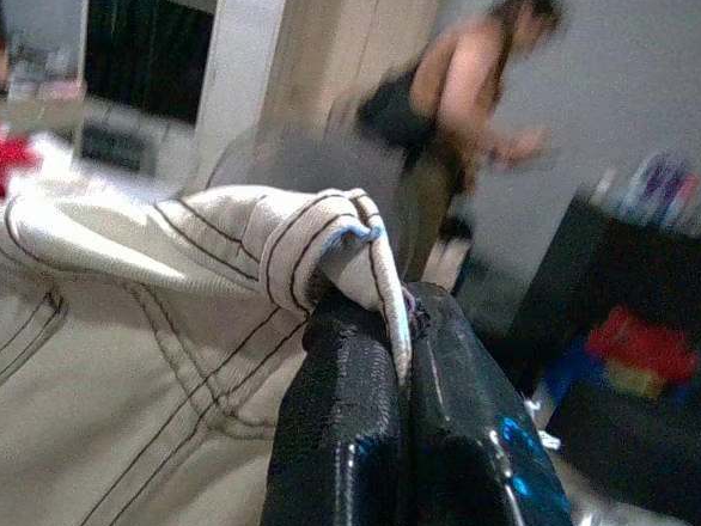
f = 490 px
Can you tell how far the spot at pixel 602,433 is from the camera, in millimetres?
Approx. 889 millimetres

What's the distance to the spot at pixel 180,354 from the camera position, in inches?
Approx. 4.7 inches

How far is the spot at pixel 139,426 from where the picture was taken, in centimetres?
Approx. 11.7 centimetres

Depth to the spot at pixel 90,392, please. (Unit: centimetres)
Approx. 12.4 centimetres

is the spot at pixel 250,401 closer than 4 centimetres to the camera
No

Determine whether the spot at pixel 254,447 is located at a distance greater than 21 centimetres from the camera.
No

